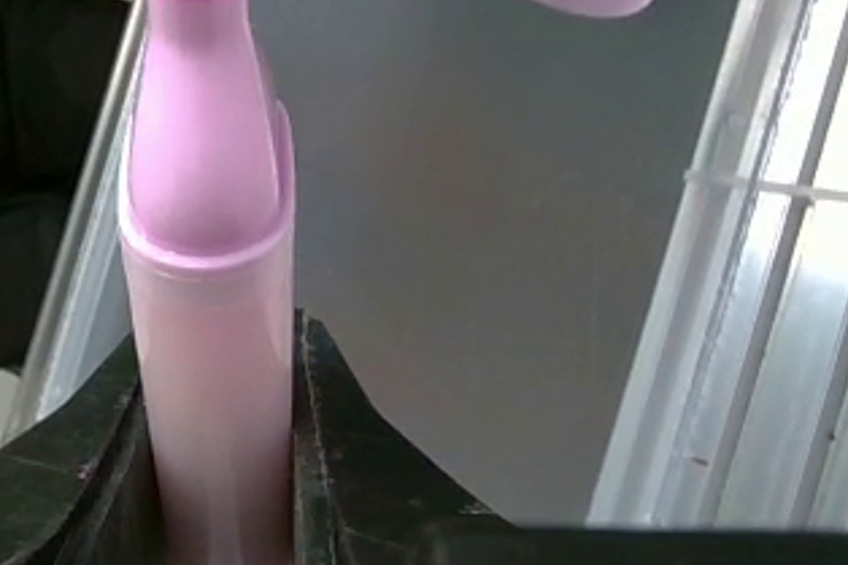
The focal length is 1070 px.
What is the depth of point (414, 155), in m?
0.51
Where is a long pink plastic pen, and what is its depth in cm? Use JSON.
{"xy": [206, 179], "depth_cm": 8.2}
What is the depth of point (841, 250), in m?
0.34
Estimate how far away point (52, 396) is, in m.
0.76
